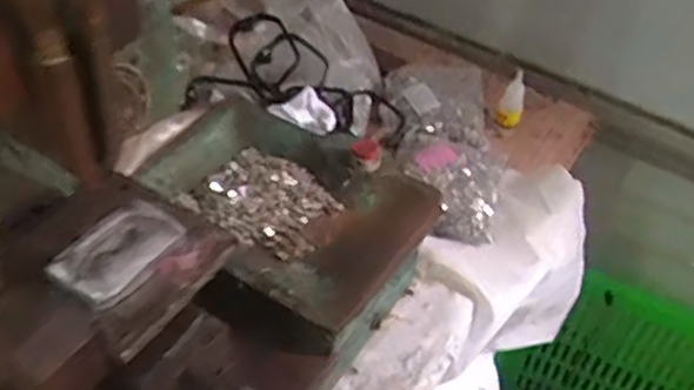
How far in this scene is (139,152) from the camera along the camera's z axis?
579 mm

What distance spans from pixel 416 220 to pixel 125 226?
0.31 metres

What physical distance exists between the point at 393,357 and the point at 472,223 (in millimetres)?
197

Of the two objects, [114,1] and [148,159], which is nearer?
[114,1]

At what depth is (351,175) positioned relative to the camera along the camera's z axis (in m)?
0.62

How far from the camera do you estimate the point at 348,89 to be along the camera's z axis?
86.8 centimetres

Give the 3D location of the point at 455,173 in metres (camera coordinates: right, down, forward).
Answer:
(0.113, -0.023, 0.774)

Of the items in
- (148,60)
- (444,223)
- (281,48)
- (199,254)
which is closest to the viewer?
(199,254)

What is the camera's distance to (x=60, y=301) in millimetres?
305

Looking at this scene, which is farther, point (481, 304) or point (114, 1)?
point (481, 304)

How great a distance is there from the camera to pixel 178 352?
36.7 centimetres

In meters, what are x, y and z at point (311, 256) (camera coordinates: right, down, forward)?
(-0.026, 0.045, 0.545)

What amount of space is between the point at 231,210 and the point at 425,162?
0.27 metres

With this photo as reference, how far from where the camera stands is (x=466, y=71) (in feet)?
3.88

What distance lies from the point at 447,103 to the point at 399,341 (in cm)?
44.5

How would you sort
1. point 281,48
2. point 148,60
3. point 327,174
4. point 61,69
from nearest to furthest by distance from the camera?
point 61,69, point 148,60, point 327,174, point 281,48

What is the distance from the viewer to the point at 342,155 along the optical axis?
64.1 centimetres

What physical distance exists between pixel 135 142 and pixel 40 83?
0.34 m

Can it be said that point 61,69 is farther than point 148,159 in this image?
No

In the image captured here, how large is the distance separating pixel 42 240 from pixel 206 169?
0.27 metres

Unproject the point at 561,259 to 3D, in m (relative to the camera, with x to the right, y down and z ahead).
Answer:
(0.215, 0.064, 0.746)

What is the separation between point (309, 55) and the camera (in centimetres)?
86.0

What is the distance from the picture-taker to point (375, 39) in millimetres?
1288
